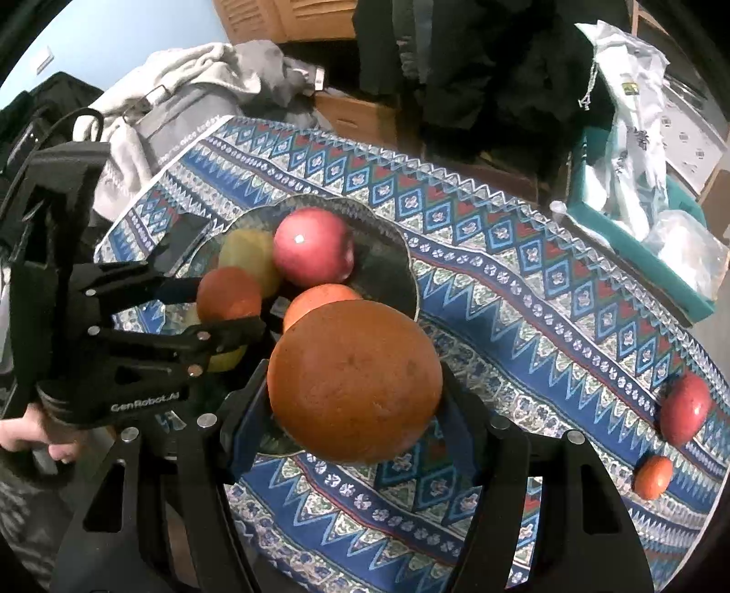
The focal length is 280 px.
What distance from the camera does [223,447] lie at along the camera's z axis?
6.6 cm

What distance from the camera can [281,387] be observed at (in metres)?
0.089

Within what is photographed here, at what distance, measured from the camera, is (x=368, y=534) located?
15.0 centimetres

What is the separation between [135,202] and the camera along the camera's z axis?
390 millimetres

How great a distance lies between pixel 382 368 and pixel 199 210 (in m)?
0.400

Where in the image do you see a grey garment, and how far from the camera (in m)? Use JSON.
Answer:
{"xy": [183, 101], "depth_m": 0.375}

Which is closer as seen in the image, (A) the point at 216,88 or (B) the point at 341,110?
(A) the point at 216,88

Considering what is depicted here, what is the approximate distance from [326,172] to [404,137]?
502 millimetres

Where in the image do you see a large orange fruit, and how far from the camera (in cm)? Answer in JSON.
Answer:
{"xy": [354, 381], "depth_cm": 8.3}

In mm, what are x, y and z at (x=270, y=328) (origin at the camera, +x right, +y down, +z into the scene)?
(-76, 30, 251)

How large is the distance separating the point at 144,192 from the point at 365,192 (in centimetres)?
42.3

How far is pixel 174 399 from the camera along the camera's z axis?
97 mm

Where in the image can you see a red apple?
(685, 408)

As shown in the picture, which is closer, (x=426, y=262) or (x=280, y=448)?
(x=280, y=448)

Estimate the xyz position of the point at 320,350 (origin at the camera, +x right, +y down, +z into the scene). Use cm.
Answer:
(-1.0, 1.8, 8.9)

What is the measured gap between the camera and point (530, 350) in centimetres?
19.5

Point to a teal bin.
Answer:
(639, 237)

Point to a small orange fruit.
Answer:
(654, 477)

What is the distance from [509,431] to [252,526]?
0.711 ft

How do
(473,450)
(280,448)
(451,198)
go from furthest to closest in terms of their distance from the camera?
(451,198) > (280,448) > (473,450)

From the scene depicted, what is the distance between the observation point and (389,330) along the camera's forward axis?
93mm

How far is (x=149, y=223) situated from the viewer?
1.221 feet
